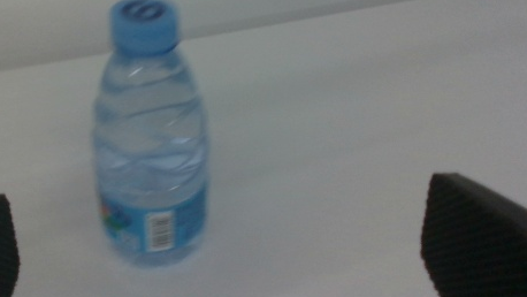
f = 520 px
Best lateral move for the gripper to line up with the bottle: left.
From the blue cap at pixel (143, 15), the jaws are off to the right as seen in the photo.
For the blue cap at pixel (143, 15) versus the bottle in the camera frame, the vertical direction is up.
